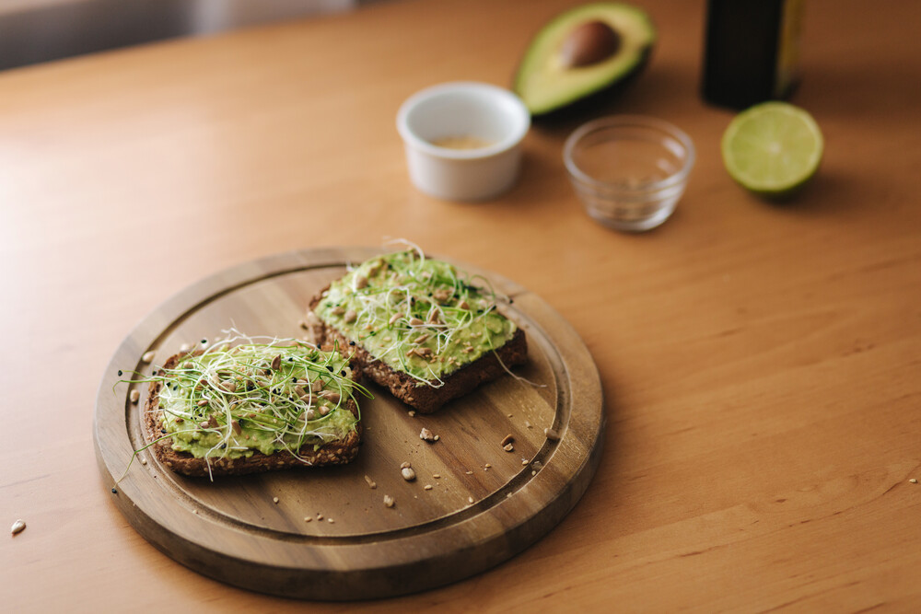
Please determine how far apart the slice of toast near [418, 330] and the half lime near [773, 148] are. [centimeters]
About 24 centimeters, straight-line.
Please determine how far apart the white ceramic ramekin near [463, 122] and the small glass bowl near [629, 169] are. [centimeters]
About 10 centimeters, straight-line.
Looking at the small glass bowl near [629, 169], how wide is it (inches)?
Something like 3 inches.
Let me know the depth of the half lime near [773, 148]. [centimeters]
Maybe 73 centimeters.
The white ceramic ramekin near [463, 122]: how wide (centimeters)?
7 centimeters or so.
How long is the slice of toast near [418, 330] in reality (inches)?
Roughly 4 inches at its longest.
